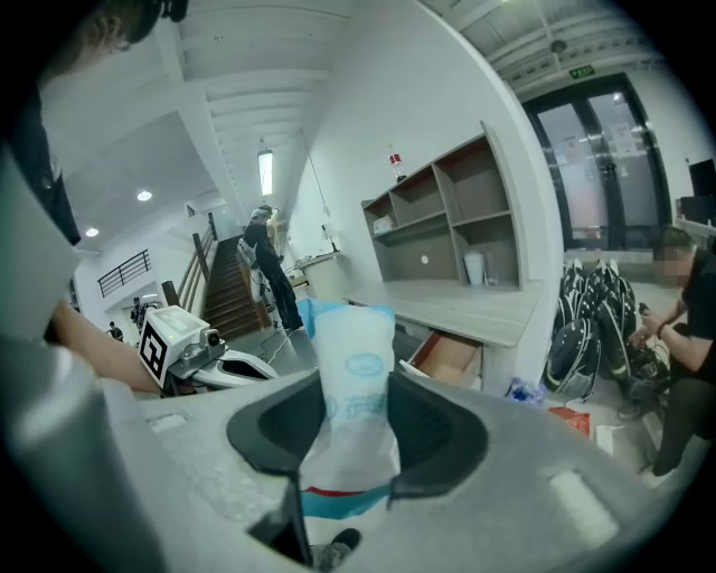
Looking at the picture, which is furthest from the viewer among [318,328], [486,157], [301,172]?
[301,172]

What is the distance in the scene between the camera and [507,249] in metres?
0.56

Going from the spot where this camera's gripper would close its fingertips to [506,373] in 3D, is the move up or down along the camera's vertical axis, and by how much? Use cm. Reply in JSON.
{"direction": "down", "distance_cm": 28.9}

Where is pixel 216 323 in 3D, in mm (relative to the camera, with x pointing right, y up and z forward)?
(-2627, -659, 2495)

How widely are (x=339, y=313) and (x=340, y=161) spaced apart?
1.76m

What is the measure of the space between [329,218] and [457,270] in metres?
1.67

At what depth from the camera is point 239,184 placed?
7.915ft

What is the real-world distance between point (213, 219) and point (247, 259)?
5.20 metres

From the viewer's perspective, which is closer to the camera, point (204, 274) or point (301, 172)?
point (301, 172)

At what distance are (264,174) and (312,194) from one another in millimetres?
838

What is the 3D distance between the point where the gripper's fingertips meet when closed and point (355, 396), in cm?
2.3

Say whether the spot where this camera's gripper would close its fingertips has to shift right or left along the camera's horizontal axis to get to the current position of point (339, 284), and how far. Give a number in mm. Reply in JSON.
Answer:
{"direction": "left", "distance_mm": 202}

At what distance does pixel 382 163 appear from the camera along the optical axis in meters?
0.98

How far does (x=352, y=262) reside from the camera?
72.88 inches

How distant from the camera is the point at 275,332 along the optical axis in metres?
2.14

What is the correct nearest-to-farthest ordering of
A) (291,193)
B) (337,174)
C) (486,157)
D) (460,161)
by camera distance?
1. (486,157)
2. (460,161)
3. (337,174)
4. (291,193)

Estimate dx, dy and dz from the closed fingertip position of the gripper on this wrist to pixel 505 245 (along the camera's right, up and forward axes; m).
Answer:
(0.606, 0.229, 0.457)

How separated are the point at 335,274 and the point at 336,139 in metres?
1.32

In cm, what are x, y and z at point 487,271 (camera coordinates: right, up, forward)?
(54.1, 7.1, 62.1)

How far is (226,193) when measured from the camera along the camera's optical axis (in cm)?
224.5

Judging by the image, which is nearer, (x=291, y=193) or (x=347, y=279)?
(x=347, y=279)

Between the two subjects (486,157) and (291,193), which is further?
(291,193)

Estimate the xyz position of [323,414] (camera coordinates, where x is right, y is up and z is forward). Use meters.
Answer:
(-0.022, -0.078, 0.088)

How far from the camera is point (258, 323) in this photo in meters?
2.54

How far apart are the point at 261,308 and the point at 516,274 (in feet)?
9.78

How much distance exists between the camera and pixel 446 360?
0.50 m

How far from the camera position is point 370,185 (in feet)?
3.79
